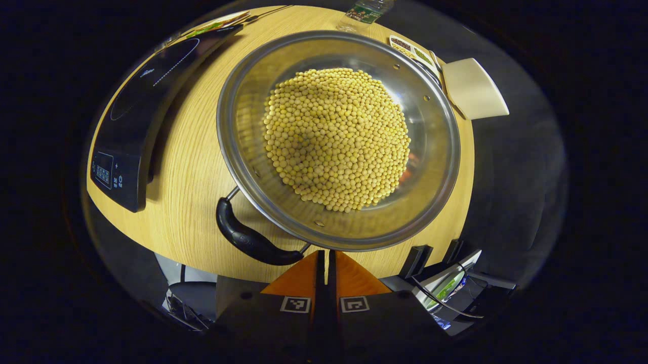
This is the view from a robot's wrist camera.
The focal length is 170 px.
range to the spot at column 214, row 155 - 15.2 centimeters
closer: the spot at column 388, row 141 or the spot at column 347, row 292 - The spot at column 347, row 292
the spot at column 323, row 122 depth estimate - 18.9 centimeters
